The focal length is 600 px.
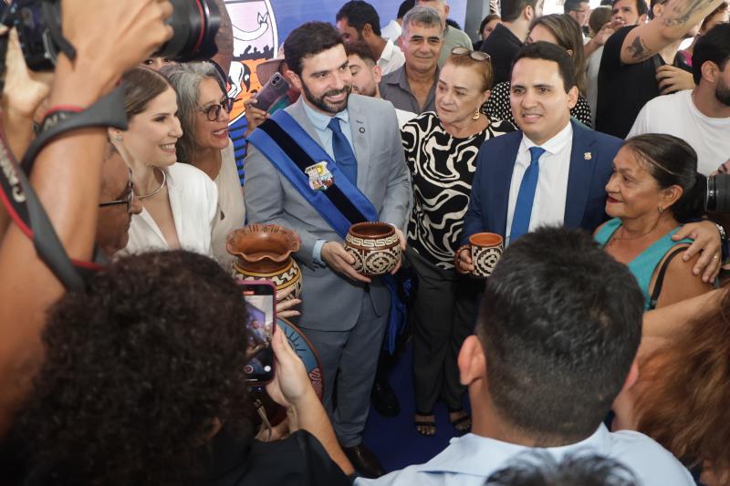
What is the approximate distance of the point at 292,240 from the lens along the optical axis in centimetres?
195

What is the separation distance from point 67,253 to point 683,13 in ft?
9.29

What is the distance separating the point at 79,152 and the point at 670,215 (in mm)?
1863

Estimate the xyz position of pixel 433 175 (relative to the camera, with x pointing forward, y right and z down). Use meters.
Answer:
(2.57, 0.30, -0.29)

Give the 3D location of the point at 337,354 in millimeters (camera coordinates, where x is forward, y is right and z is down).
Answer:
(2514, -117, 468)

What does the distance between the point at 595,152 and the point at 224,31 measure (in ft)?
8.34

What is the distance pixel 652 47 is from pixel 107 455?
10.3 feet

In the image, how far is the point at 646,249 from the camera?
191 cm

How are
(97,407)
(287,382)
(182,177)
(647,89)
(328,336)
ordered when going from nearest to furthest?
(97,407) < (287,382) < (182,177) < (328,336) < (647,89)

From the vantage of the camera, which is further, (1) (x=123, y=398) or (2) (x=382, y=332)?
(2) (x=382, y=332)

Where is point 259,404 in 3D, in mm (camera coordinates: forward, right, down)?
(1387, -244, 374)

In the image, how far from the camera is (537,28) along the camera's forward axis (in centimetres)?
361

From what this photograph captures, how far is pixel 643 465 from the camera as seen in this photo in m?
0.99

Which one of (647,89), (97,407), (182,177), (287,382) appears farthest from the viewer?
(647,89)

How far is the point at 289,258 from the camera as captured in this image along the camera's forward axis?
1.94 metres

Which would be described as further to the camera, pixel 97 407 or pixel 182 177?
pixel 182 177

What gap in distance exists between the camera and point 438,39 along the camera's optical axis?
3656 millimetres

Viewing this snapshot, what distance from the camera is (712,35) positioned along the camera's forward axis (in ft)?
8.68

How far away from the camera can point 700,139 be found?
8.58ft

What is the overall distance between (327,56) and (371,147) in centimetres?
40

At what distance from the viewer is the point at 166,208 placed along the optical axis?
197 cm

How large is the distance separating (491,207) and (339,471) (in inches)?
59.0

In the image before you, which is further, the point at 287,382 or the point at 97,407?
the point at 287,382
